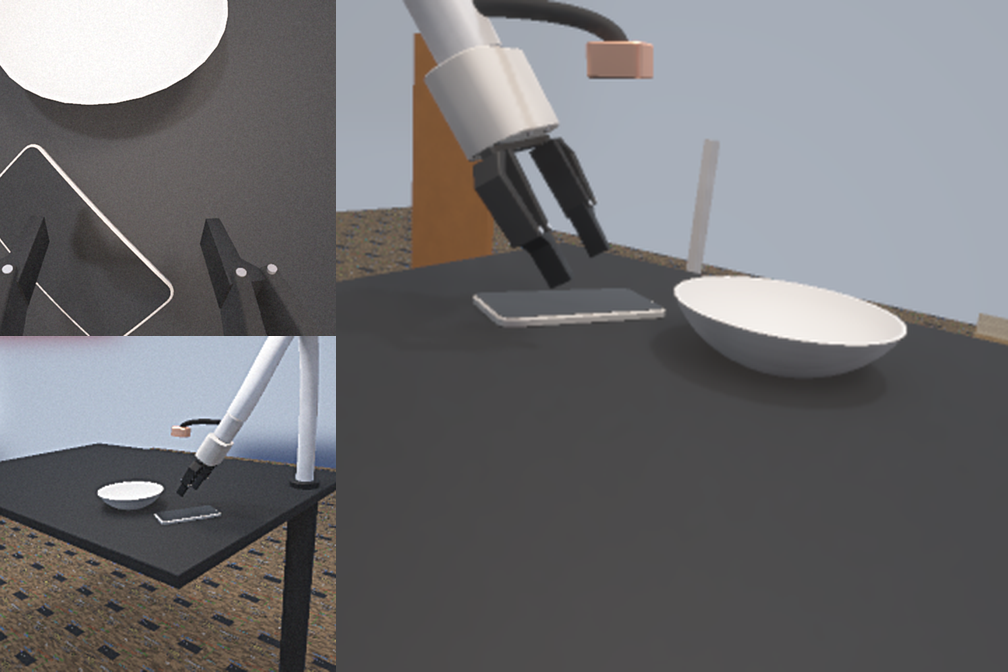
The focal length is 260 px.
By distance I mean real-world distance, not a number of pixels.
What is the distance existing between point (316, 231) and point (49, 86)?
9.23 inches

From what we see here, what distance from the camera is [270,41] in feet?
0.692

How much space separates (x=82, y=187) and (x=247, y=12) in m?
0.214

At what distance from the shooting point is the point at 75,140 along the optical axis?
187mm

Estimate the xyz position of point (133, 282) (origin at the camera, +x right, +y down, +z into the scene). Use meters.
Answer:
(-0.022, 0.080, 0.171)

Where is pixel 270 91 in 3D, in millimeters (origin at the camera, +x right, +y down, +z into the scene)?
(87, -62, 204)

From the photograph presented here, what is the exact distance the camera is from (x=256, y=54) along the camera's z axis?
0.681 ft

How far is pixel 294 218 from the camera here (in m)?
0.194

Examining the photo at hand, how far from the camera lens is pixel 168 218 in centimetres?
18.6

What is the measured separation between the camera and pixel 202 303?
0.595 feet

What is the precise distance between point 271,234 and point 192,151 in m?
0.089

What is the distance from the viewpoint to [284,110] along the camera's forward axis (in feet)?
0.668

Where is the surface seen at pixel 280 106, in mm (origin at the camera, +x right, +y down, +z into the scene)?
(95, -50, 204)

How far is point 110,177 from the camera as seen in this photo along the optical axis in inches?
7.33

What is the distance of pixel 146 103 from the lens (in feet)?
0.638
